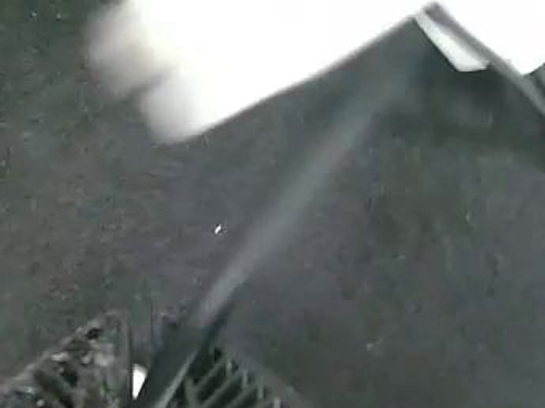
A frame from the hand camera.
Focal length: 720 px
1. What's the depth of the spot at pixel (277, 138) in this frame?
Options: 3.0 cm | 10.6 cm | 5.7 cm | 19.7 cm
19.7 cm
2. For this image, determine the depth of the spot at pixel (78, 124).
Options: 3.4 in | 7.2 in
7.2 in
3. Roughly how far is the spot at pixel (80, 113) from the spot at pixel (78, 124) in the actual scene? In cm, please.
0.3 cm.
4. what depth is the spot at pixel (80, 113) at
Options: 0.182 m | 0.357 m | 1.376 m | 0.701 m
0.182 m
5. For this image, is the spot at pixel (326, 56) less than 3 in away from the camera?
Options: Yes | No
No
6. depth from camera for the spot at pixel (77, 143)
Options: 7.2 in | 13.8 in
7.2 in
